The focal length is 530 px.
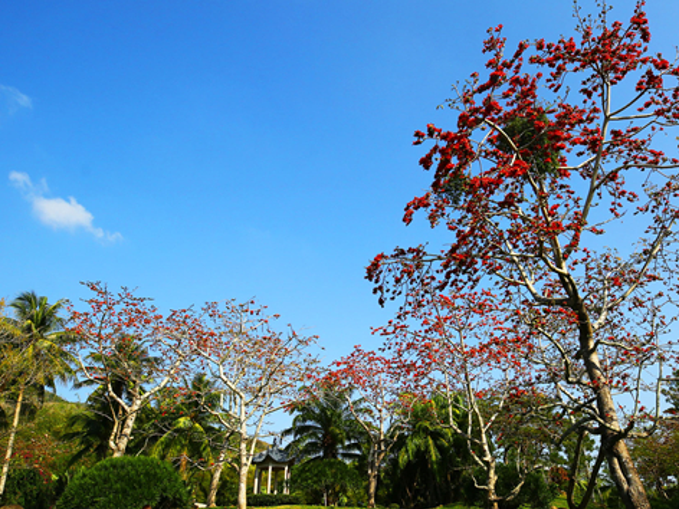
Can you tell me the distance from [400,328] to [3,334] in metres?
19.0

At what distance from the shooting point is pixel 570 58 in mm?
12333

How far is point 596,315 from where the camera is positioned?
1433cm

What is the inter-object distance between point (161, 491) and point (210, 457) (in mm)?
17698

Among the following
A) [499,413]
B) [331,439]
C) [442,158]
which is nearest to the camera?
[442,158]

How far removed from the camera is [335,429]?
1497 inches

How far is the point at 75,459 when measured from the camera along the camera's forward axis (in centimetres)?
4039

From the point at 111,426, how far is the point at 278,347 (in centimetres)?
1853

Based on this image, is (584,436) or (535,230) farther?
(584,436)

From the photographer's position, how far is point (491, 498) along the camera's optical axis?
896 inches

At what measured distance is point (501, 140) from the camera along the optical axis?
12.8 meters

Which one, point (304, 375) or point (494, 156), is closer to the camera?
point (494, 156)

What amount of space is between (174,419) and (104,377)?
8457 millimetres

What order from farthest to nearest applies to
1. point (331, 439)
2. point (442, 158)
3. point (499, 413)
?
point (331, 439)
point (499, 413)
point (442, 158)

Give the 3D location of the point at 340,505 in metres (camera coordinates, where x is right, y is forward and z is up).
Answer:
(0.08, 33.46, -16.31)

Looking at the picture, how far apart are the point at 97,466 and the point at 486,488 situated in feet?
53.9

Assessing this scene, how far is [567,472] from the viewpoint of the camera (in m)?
30.1

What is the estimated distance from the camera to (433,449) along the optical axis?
3502 centimetres

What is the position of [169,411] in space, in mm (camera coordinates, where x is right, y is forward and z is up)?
(-8891, 28436, -8371)

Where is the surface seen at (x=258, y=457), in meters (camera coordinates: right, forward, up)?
(-7.26, 47.76, -18.51)

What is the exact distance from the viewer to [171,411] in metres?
29.1

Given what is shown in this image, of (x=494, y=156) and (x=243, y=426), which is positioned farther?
(x=243, y=426)

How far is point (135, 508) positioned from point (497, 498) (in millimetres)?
15184
